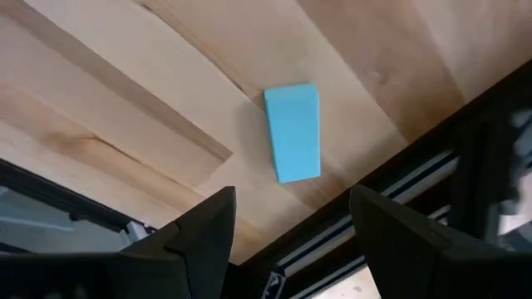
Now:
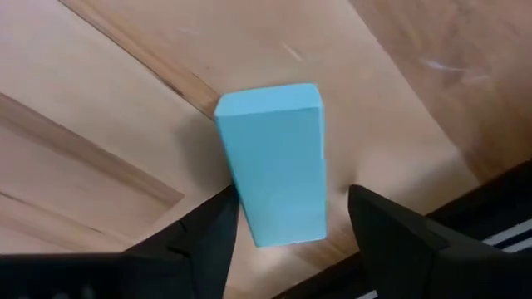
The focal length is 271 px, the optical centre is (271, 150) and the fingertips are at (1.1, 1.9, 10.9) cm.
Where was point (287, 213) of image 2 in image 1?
[297, 158]
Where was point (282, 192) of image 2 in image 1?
[296, 144]
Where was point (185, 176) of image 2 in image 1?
[236, 139]
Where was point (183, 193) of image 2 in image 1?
[232, 151]
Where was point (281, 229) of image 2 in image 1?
[294, 169]
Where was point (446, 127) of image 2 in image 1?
[385, 109]
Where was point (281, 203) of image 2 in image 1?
[295, 151]
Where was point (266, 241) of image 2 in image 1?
[284, 177]
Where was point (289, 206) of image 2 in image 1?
[299, 153]
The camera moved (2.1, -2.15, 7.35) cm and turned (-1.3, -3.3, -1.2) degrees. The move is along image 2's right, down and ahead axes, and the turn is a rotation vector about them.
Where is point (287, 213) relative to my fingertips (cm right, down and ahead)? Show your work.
Match in image 1: (297, 158)
Lens distortion: small
Corrected for the turn = (297, 158) rotated by (1.3, 3.3, 1.2) degrees = (313, 153)
Disparity in y = 153 − 213 = -60 px
Pixels from centre = 153 − 150 = 3 px
Depth = (focal length × move down − pixels from centre × move ahead) ÷ disparity = (271 × (-2.15) − 3 × 7.35) ÷ (-60) = (-582.65 − 22.05) ÷ (-60) = -604.7 ÷ (-60) = 10.1 cm
Right of the camera = (x − centre x) × depth ÷ focal length = (287 − 271) × 10.1 ÷ 271 = 0.6 cm
Down from the camera = (y − centre y) × depth ÷ focal length = (213 − 150) × 10.1 ÷ 271 = 2.3 cm
Offset = (right, down, depth) − fingertips = (0.6, 2.3, 10.1) − (1.1, 1.9, 10.9) = (-0.5, 0.4, -0.8) cm
Would the fingertips close on that exact spot? yes
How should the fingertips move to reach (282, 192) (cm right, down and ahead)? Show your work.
Match in image 1: (296, 144)
Lens distortion: small
Corrected for the turn = (296, 144) rotated by (1.3, 3.3, 1.2) degrees = (312, 138)
Disparity in y = 138 − 192 = -54 px
Pixels from centre = 138 − 150 = -12 px
Depth = (focal length × move down − pixels from centre × move ahead) ÷ disparity = (271 × (-2.15) − (-12) × 7.35) ÷ (-54) = (-582.65 − (-88.2)) ÷ (-54) = -494.45 ÷ (-54) = 9.2 cm
Right of the camera = (x − centre x) × depth ÷ focal length = (282 − 271) × 9.2 ÷ 271 = 0.4 cm
Down from the camera = (y − centre y) × depth ÷ focal length = (192 − 150) × 9.2 ÷ 271 = 1.4 cm
Offset = (right, down, depth) − fingertips = (0.4, 1.4, 9.2) − (1.1, 1.9, 10.9) = (-0.7, -0.5, -1.7) cm
Would the fingertips close on that exact spot? maybe
